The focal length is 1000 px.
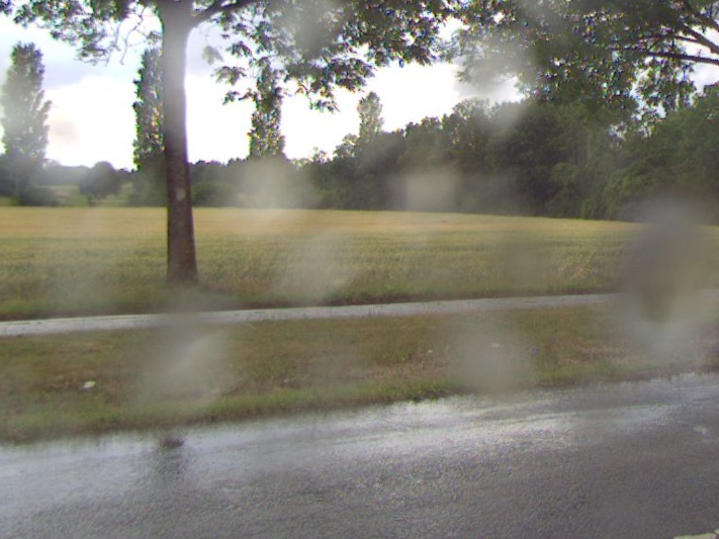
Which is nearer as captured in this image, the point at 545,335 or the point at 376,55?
the point at 545,335

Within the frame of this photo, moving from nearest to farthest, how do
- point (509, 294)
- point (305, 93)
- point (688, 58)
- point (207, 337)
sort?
point (207, 337)
point (509, 294)
point (305, 93)
point (688, 58)

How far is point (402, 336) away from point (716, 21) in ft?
51.2

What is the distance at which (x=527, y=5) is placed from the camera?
1932 cm

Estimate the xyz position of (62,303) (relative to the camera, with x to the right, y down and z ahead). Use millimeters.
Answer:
(-4055, 422, 14837)

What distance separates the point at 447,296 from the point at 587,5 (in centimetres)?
864

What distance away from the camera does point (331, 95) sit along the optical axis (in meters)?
19.4

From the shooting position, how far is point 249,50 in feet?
58.1

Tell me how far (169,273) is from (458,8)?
7.54m

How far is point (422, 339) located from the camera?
10.5m

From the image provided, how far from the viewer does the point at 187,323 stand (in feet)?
38.3

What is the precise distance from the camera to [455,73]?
21.6 meters

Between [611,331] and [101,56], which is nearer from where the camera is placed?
[611,331]

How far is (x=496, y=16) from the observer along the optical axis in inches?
763

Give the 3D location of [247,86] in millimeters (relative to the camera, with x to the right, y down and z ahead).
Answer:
(-1940, -3125, 18001)

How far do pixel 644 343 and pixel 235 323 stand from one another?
4565mm

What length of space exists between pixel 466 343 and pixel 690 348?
2294 millimetres

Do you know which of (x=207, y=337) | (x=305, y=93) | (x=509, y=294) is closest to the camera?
(x=207, y=337)

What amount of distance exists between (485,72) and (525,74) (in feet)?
11.5

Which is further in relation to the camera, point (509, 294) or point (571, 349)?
point (509, 294)

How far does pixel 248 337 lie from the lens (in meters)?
10.9

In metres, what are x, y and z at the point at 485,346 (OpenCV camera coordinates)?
(1.30, 0.76, 10.22)

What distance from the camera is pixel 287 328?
1134 centimetres
